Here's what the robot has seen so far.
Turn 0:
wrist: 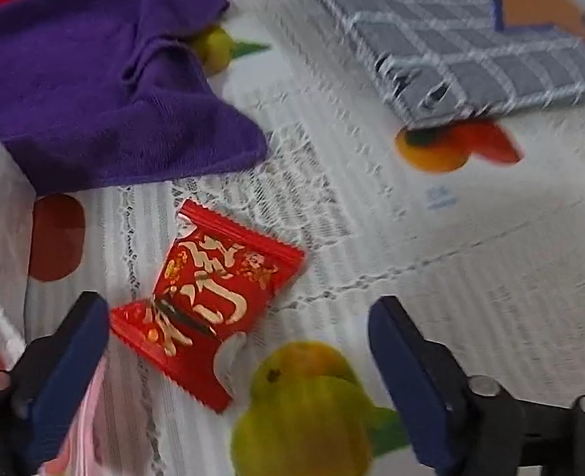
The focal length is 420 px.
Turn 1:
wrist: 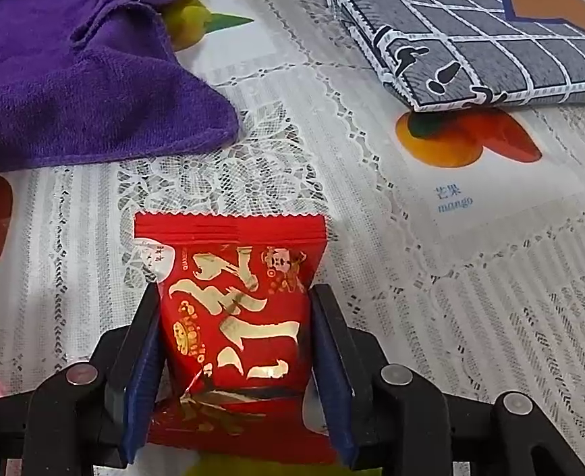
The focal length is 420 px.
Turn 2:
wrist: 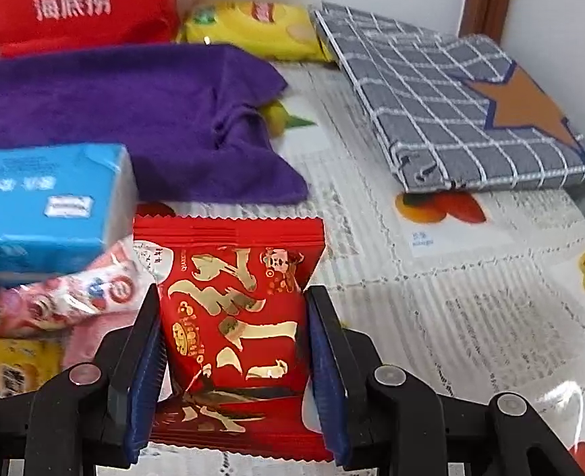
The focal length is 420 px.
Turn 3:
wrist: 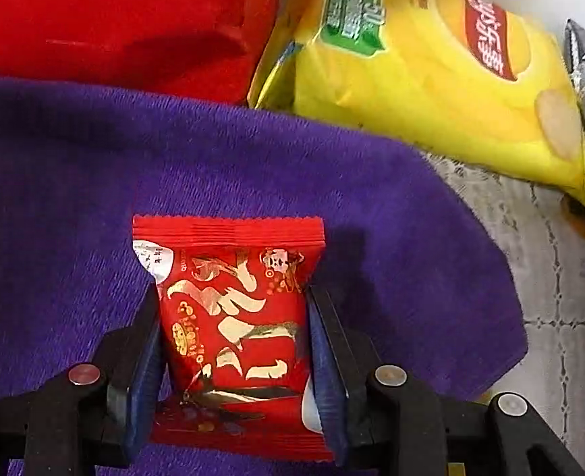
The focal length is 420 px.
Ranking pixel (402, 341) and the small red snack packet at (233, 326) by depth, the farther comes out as pixel (402, 341).
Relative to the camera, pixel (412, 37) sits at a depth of 0.16 m.
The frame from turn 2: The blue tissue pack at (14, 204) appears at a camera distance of 0.20 m.
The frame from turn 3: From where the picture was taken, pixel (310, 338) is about 0.10 m away.
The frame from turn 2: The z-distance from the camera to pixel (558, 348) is 0.24 m.
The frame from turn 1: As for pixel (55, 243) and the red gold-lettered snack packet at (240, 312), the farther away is pixel (55, 243).
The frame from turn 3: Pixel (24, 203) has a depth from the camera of 0.15 m.
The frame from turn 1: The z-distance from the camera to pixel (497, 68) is 0.17 m.
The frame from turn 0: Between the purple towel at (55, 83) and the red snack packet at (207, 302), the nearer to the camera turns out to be the red snack packet.
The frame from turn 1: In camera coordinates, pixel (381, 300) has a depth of 0.13 m.
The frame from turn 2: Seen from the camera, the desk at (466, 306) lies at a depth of 0.26 m.
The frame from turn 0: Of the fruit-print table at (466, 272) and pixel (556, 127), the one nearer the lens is the fruit-print table at (466, 272).
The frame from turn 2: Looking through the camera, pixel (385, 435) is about 0.07 m away.
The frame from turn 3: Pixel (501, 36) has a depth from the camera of 0.17 m.
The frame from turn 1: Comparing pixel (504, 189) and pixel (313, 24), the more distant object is pixel (313, 24).
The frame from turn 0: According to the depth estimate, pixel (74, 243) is 0.18 m from the camera.
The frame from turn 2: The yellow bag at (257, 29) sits 0.44 m from the camera.
